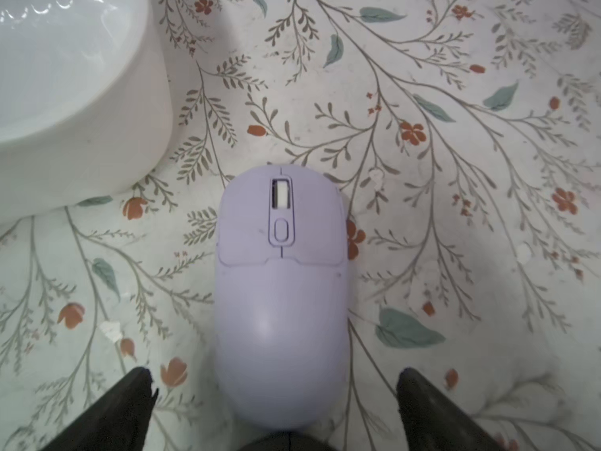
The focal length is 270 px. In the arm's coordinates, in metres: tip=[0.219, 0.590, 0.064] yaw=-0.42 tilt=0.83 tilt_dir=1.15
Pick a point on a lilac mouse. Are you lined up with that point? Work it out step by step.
Lilac mouse: pixel (282, 318)
Going straight down, the gripper lands at: (276, 384)
Gap right in the image ≈ 0.002 m
Gap up in the image ≈ 0.022 m
Image right, in the arm's axes = (cos(yaw), sin(yaw)) = (cos(-0.42), sin(-0.42)) = (0.913, -0.408)
Image up, in the arm's axes = (-sin(yaw), cos(yaw)) = (0.408, 0.913)
Move = gap right × image right + gap up × image up = 0.002 × (0.913, -0.408) + 0.022 × (0.408, 0.913) = (0.011, 0.019) m
New position = tip + move = (0.219, 0.590) + (0.011, 0.019) = (0.230, 0.609) m
Length of the move = √(0.011² + 0.019²) = 0.022 m
Lined up (within 0.02 m)? 0.022 ≥ 0.02, so no
